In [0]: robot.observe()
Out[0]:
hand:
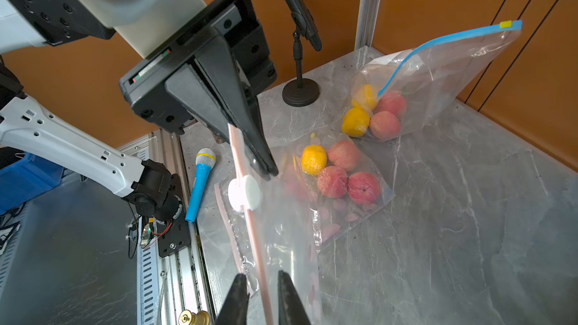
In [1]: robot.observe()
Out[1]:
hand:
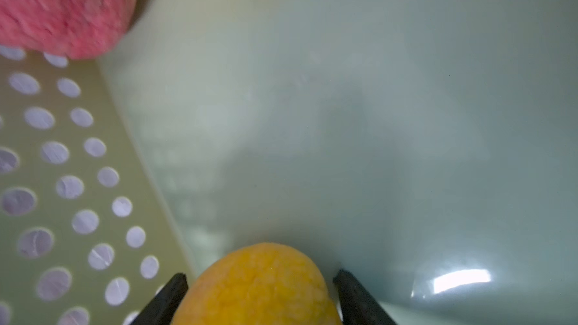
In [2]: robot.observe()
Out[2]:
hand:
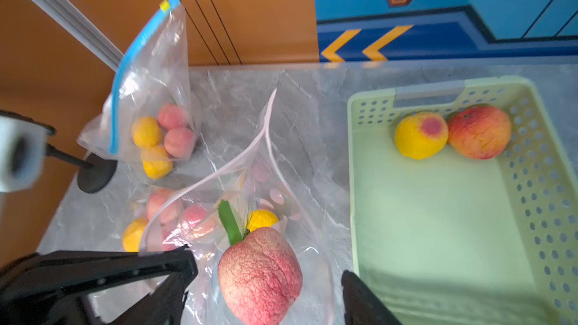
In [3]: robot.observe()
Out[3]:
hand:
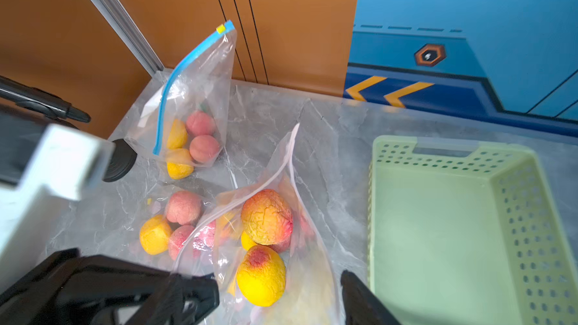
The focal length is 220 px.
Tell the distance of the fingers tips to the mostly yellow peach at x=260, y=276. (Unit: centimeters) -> 18.9 cm
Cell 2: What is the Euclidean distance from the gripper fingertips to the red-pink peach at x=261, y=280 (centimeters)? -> 6.4 cm
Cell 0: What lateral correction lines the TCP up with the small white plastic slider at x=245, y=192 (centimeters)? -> 0.9 cm left
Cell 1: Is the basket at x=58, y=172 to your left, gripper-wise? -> Yes
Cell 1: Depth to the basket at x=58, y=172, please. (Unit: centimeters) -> 10.2 cm
